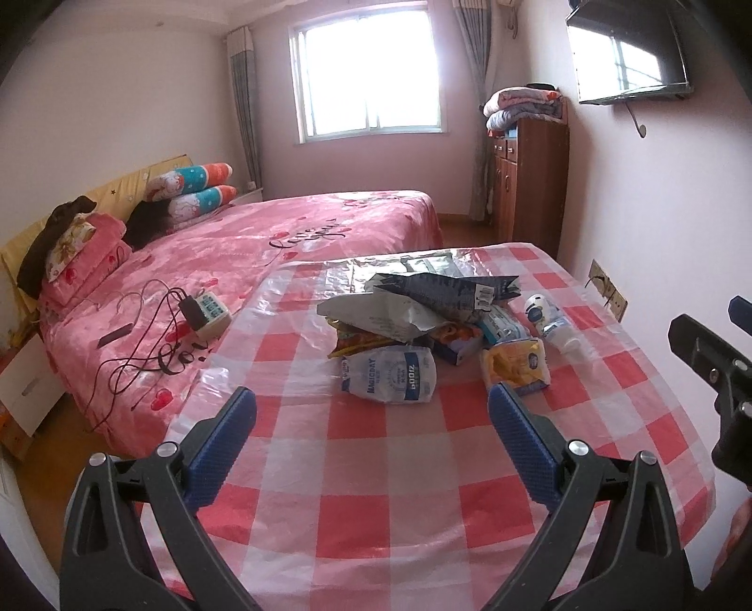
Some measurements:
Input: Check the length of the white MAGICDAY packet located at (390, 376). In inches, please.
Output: About 3.7 in.
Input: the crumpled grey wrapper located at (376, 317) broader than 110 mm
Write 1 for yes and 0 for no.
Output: 0
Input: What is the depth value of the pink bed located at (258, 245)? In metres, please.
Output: About 1.019 m.
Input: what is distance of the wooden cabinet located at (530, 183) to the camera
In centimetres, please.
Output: About 126.9 cm.
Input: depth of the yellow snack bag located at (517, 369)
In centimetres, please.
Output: About 25.9 cm.
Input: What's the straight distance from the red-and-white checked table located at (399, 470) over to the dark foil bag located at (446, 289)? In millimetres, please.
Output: About 182 mm.
